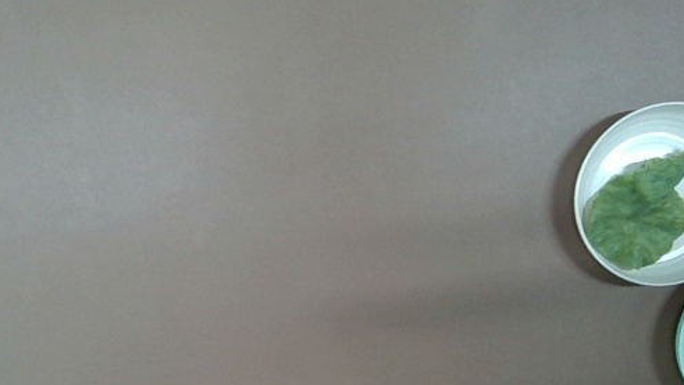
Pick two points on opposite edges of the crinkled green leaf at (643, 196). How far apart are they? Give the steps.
True size ≈ 9.8 cm
Edges: (620, 173), (680, 233)
Apparent size = sqrt((680 - 620)^2 + (233 - 173)^2) = 85 px
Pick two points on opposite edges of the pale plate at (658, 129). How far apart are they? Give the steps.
True size ≈ 19.2 cm
Edges: (641, 109), (641, 284)
Apparent size = 284 - 109 = 175 px
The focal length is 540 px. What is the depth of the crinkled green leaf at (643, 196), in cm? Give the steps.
Distance = focal length * true size / apparent size = 540 * 9.8 / 85 = 62.3 cm
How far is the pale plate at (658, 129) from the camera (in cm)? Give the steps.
Distance = focal length * true size / apparent size = 540 * 19.2 / 175 = 59.2 cm
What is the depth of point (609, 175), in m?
0.60
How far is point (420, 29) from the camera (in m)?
0.58
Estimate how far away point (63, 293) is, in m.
0.63
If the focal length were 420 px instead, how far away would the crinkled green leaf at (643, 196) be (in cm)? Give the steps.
Distance = focal length * true size / apparent size = 420 * 9.8 / 85 = 48.4 cm
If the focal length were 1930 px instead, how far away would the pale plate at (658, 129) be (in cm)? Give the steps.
Distance = focal length * true size / apparent size = 1930 * 19.2 / 175 = 211.7 cm
